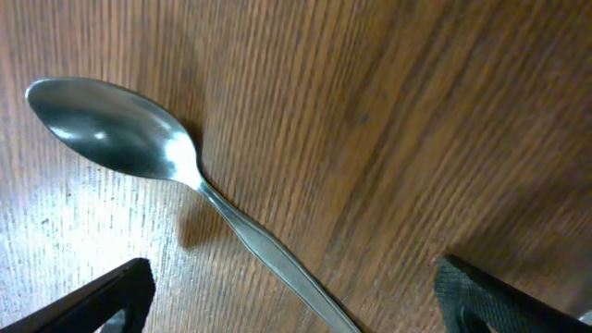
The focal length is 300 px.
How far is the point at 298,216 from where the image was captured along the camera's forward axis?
9.6cm

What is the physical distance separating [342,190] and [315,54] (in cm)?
4.0

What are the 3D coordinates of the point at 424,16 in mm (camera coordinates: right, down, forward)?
(31, -37, 73)

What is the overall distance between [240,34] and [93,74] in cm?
4.6

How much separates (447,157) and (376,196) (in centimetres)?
2.2

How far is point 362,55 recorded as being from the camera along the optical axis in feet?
0.254

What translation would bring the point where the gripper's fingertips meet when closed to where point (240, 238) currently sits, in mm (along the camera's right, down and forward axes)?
(-18, -10, 6)

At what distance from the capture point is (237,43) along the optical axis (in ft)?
0.262

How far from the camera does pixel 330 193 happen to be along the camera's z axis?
9.2cm

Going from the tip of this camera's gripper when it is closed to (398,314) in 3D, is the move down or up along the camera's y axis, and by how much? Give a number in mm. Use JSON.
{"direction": "down", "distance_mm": 18}

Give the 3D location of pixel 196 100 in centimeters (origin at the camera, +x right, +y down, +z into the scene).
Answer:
(-2.9, -1.9, 8.6)

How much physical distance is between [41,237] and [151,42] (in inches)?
3.42

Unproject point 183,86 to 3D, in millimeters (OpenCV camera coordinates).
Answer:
(-32, -23, 85)

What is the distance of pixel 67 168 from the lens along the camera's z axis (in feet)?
0.325

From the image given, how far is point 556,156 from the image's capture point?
8.1cm

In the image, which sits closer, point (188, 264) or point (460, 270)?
point (460, 270)

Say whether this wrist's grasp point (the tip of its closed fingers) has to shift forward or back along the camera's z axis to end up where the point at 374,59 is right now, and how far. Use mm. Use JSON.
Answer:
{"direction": "back", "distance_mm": 18}

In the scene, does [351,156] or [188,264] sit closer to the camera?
[351,156]

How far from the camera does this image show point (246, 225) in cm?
9.8

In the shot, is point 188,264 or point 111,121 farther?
point 188,264

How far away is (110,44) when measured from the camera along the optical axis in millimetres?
83

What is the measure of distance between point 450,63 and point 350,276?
0.071 m

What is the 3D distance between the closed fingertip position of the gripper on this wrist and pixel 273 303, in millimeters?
23

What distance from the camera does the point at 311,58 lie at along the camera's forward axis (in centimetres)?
7.9
